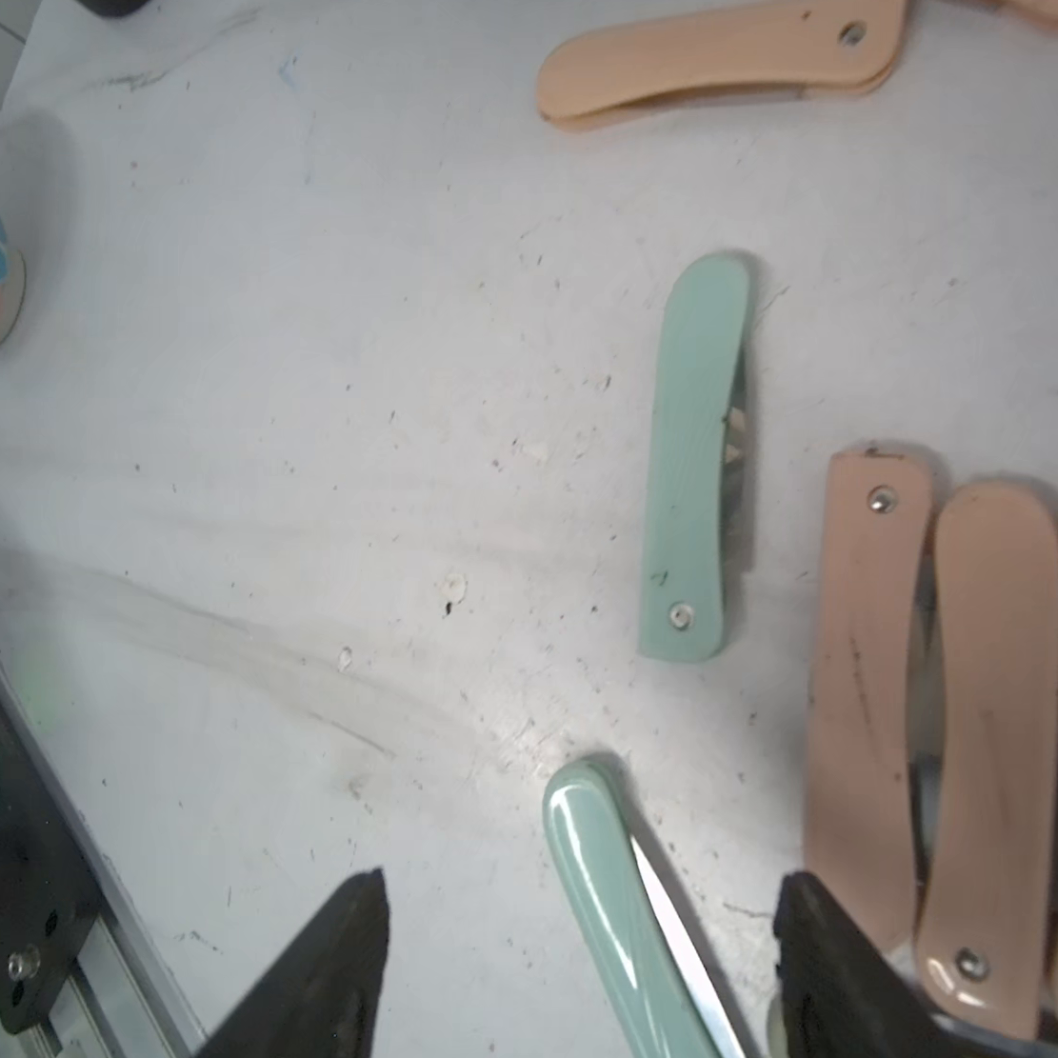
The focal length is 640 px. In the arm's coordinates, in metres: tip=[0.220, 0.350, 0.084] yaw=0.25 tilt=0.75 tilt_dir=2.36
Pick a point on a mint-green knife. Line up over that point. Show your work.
Mint-green knife: pixel (641, 941)
Spot straight below the gripper: (708, 808)
Gap right in the picture ≈ -0.014 m
Gap up in the picture ≈ -0.028 m
Picture right, in the arm's axes = (cos(yaw), sin(yaw)) = (cos(0.25), sin(0.25)) = (0.969, 0.247)
Picture up, in the arm's axes = (-sin(yaw), cos(yaw)) = (-0.247, 0.969)
Move = gap right × picture right + gap up × picture up = -0.014 × (0.969, 0.247) + (-0.028) × (-0.247, 0.969) = (-0.007, -0.031) m
New position = tip + move = (0.220, 0.350) + (-0.007, -0.031) = (0.213, 0.319) m
Length of the move = √((-0.007)² + (-0.031)²) = 0.032 m
Lined up before moving (within 0.02 m)? 0.032 ≥ 0.02, so no
